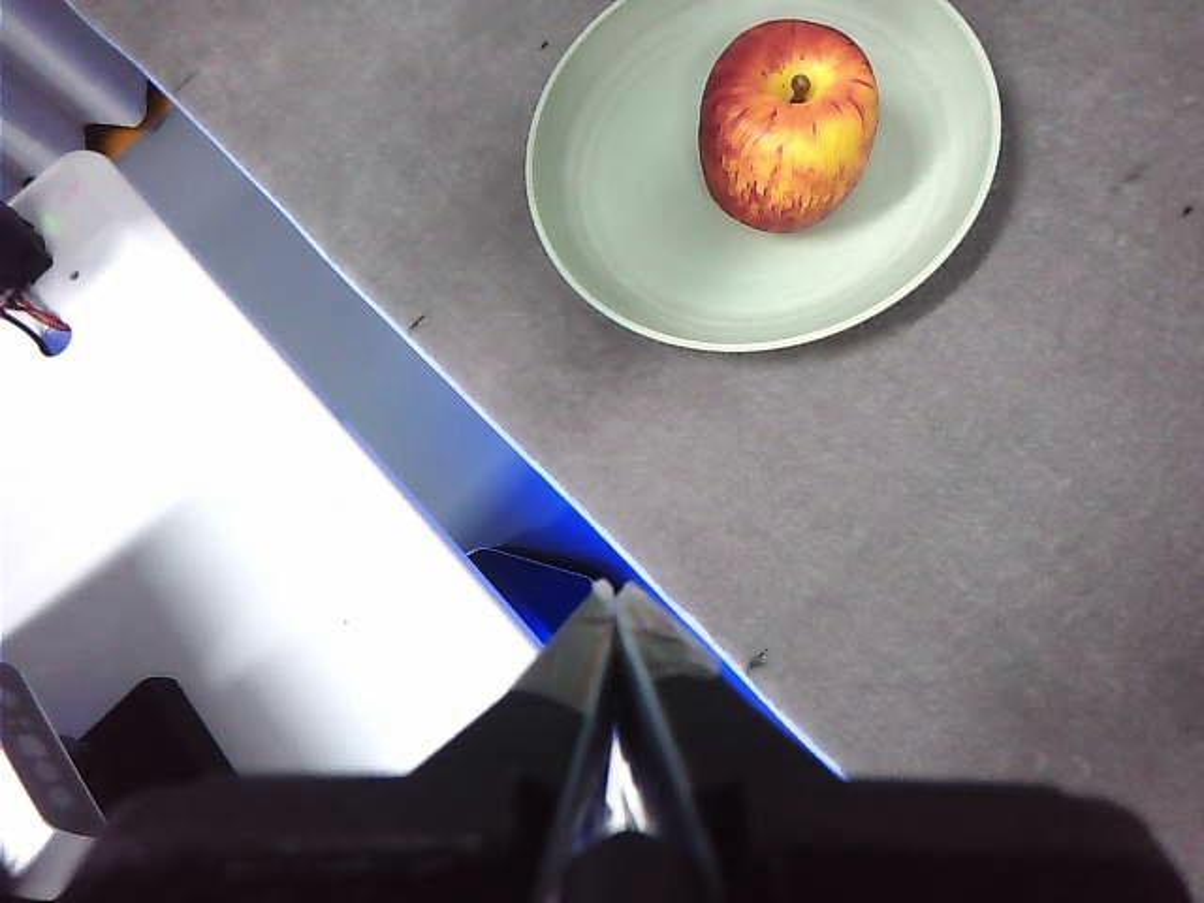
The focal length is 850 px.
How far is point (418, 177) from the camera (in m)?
0.425
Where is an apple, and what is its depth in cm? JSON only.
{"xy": [789, 123], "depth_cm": 31.0}
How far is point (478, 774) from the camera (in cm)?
7.8
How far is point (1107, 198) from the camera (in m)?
0.349
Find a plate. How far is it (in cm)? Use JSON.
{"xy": [621, 209], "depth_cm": 39.5}
